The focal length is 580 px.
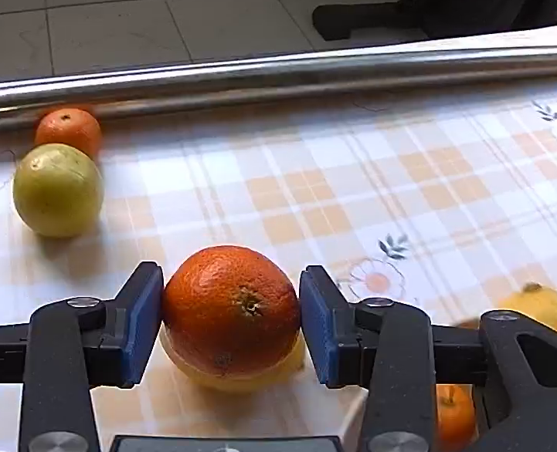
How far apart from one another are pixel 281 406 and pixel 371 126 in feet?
0.69

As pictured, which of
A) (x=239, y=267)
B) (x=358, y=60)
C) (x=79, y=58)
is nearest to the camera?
(x=239, y=267)

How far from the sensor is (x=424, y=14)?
1.33 meters

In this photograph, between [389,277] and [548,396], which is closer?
[548,396]

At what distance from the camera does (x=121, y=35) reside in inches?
48.63

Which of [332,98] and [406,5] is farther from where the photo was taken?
[406,5]

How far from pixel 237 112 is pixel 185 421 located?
210 millimetres

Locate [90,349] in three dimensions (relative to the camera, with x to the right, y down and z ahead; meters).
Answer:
(-0.033, 0.023, 0.099)

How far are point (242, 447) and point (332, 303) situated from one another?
6.0 centimetres

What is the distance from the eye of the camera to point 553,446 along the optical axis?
2.40 inches

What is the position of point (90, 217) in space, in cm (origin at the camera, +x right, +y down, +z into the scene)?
(-9.3, -0.3, 27.7)

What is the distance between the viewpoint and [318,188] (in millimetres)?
343

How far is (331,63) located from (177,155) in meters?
0.13

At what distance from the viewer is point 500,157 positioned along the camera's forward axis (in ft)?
1.28

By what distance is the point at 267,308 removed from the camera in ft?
0.45

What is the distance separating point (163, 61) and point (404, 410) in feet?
4.01

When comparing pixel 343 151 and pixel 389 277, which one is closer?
pixel 389 277

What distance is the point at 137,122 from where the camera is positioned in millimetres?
352

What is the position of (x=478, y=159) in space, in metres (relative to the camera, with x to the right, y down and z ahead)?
(0.139, -0.043, 0.383)

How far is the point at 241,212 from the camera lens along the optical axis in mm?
321

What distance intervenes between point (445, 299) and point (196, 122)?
0.19 m

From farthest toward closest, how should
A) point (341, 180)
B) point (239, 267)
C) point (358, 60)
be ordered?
point (358, 60)
point (341, 180)
point (239, 267)

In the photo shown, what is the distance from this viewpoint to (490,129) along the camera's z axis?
408mm
